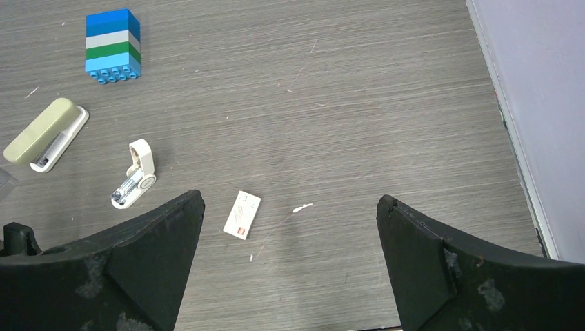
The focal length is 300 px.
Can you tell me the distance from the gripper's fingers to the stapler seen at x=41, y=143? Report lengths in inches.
Roughly 15.9 inches.
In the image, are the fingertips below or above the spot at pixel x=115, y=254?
Above.
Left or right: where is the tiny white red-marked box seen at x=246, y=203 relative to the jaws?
Left.
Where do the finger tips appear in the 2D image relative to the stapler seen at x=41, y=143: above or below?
Below.
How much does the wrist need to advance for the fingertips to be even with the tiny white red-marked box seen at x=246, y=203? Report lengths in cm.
Roughly 11.9 centimeters.
